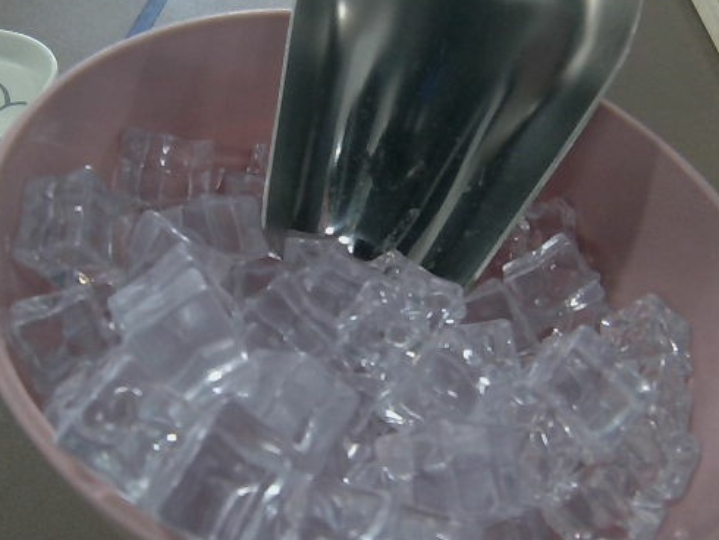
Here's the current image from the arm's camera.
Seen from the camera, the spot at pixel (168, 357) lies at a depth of 0.16m.
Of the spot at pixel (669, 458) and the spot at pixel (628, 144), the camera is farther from the spot at pixel (628, 144).
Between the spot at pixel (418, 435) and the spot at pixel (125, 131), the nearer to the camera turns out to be the spot at pixel (418, 435).
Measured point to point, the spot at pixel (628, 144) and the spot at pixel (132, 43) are 0.16m apart.
